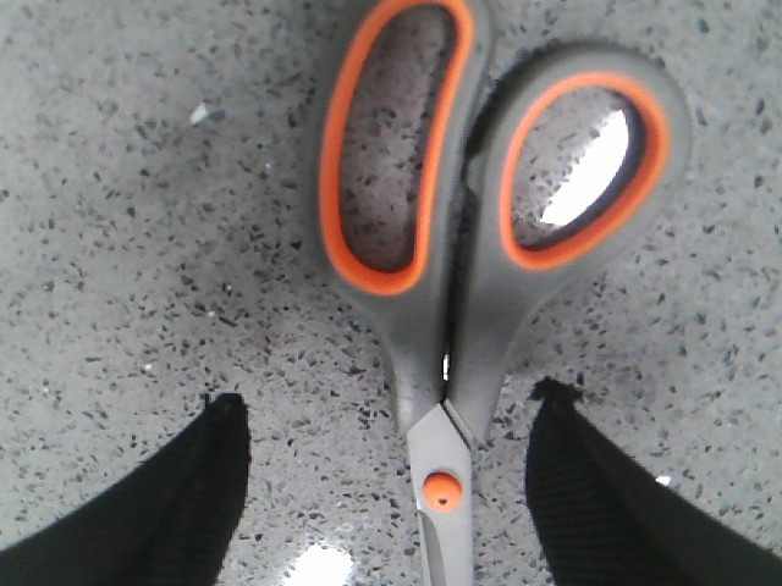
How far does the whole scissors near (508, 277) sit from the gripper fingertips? 4.3 centimetres
